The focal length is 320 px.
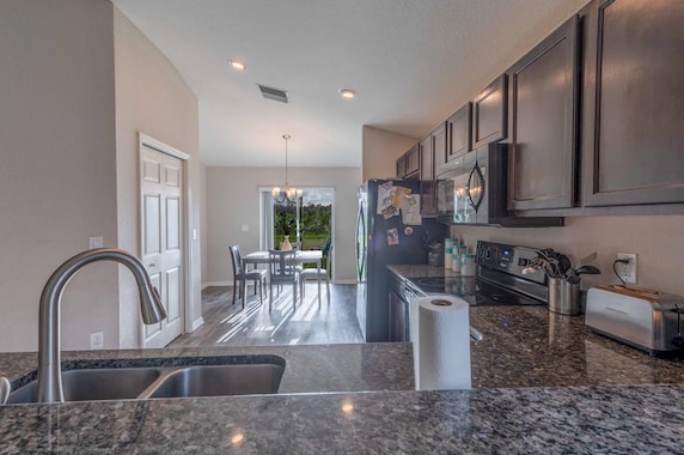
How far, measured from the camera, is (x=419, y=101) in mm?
2877

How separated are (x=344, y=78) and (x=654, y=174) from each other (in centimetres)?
237

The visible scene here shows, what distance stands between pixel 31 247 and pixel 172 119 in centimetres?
172

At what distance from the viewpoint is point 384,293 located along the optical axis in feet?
10.1

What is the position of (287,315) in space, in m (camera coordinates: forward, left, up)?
(4.25, 0.72, -1.16)

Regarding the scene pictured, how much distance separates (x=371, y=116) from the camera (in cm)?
359

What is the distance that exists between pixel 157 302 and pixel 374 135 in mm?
3730

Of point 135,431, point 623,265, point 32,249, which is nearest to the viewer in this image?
point 135,431

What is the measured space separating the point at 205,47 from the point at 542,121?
8.94ft

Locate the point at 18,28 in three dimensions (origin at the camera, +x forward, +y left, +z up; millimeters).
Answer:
(2127, 2169, 1339)

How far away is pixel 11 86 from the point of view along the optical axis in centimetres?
212

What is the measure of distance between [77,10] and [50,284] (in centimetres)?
267

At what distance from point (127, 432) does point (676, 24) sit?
143cm

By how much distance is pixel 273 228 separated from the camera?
256 inches

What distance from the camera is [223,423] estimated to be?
53 centimetres

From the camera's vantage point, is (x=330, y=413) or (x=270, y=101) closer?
(x=330, y=413)

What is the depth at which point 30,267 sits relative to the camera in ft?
7.09

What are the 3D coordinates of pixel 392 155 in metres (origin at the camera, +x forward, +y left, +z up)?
(4.10, -0.66, 0.94)

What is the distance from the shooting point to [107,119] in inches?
92.8

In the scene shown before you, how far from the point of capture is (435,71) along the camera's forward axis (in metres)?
2.29

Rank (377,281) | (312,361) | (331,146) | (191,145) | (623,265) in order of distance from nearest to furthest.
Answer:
(312,361), (623,265), (377,281), (191,145), (331,146)

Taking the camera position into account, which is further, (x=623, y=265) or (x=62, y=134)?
(x=62, y=134)

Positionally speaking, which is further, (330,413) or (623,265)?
(623,265)
